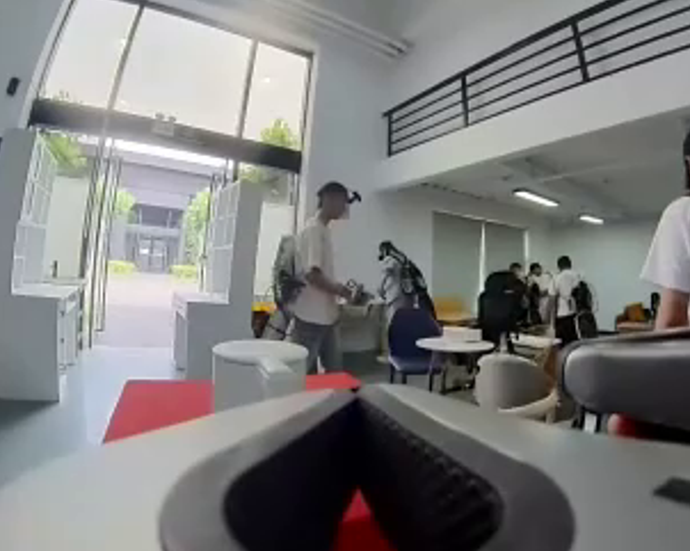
The range from the camera to the spot at pixel (350,174) is 4.8 m.
The range from the camera to the spot at pixel (394,56) is 4.8 m.
The range from the camera to the spot at pixel (149,270) is 4.0 m.
